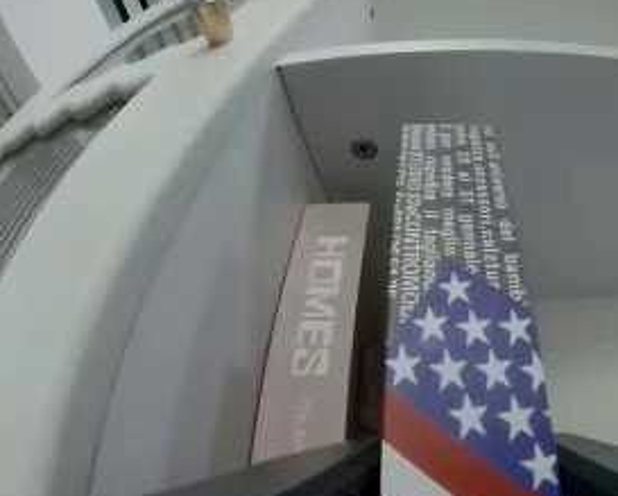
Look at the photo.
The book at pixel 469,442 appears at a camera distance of 0.061 m.
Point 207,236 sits 0.125 m from the camera.
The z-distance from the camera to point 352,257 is 0.169 m.
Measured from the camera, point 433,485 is 0.059 m away.
